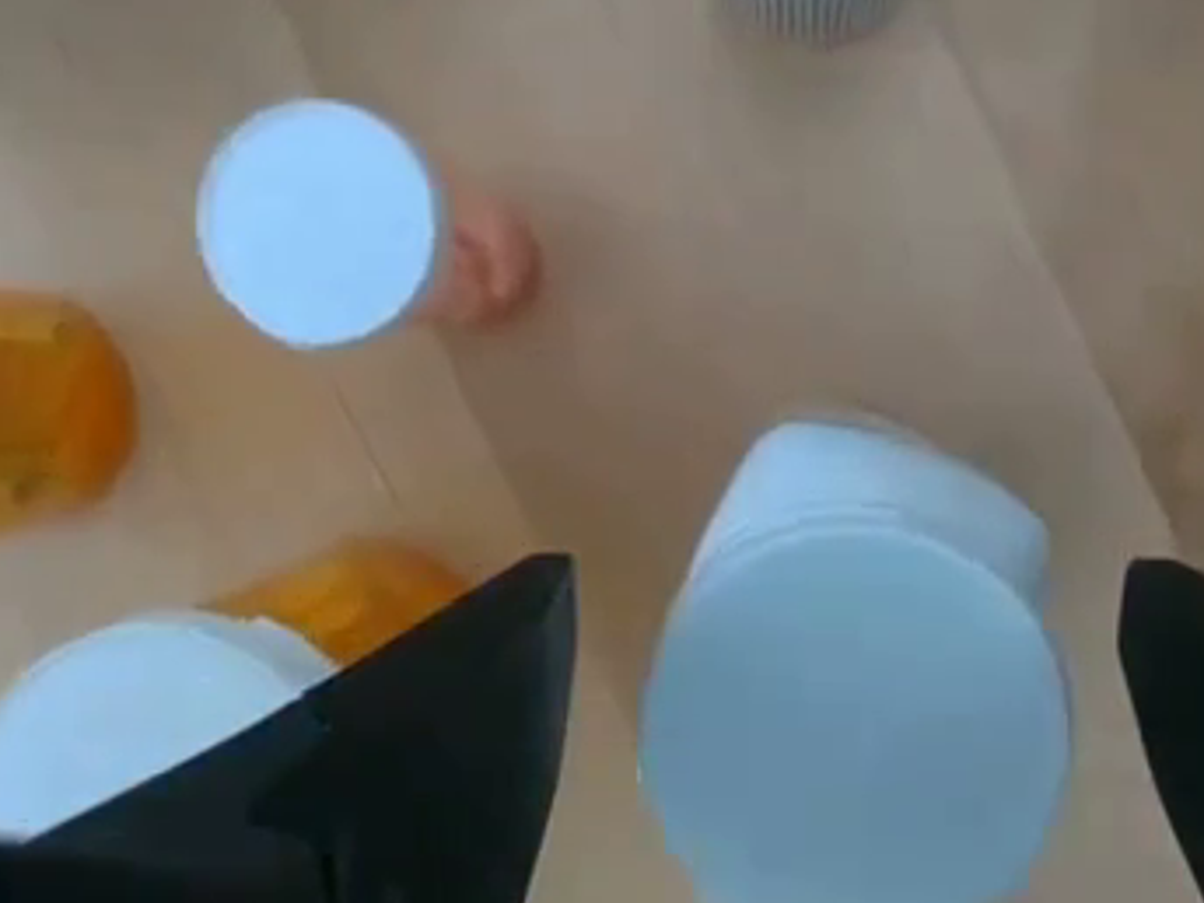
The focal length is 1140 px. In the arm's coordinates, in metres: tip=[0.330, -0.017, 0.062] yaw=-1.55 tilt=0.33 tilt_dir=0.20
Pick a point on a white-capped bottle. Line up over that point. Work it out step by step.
White-capped bottle: at (855, 715)
Spot straight below the gripper: (857, 618)
Gap right in the picture ≈ 0.000 m
Gap up in the picture ≈ -0.005 m
Picture right, in the arm's axes = (cos(yaw), sin(yaw)) = (cos(-1.55), sin(-1.55)) = (0.021, -1.000)
Picture up, in the arm's axes = (-sin(yaw), cos(yaw)) = (1.000, 0.021)
Move = gap right × picture right + gap up × picture up = 0.000 × (0.021, -1.000) + (-0.005) × (1.000, 0.021) = (-0.005, 0.000) m
New position = tip + move = (0.330, -0.017) + (-0.005, 0.000) = (0.325, -0.017) m
Distance to move = √((-0.005)² + 0.000²) = 0.005 m
Lined up to begin with (within 0.02 m)? 0.005 < 0.02, so yes
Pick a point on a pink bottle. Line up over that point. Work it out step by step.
Pink bottle: at (334, 225)
Spot straight below the gripper: (857, 618)
Gap right in the picture ≈ -0.055 m
Gap up in the picture ≈ 0.040 m
Picture right, in the arm's axes = (cos(yaw), sin(yaw)) = (cos(-1.55), sin(-1.55)) = (0.021, -1.000)
Picture up, in the arm's axes = (-sin(yaw), cos(yaw)) = (1.000, 0.021)
Move = gap right × picture right + gap up × picture up = -0.055 × (0.021, -1.000) + 0.040 × (1.000, 0.021) = (0.039, 0.056) m
New position = tip + move = (0.330, -0.017) + (0.039, 0.056) = (0.369, 0.039) m
Distance to move = √(0.039² + 0.056²) = 0.068 m
Lined up to begin with (within 0.02 m)? 0.068 ≥ 0.02, so no
